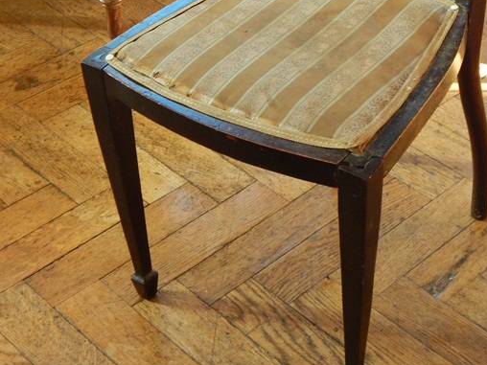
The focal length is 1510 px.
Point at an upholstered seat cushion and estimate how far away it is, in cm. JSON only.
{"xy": [297, 50], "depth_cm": 201.9}
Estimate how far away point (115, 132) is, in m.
2.08
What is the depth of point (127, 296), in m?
2.25
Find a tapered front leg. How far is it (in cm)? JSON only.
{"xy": [359, 262], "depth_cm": 193.3}
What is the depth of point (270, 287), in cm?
226.1
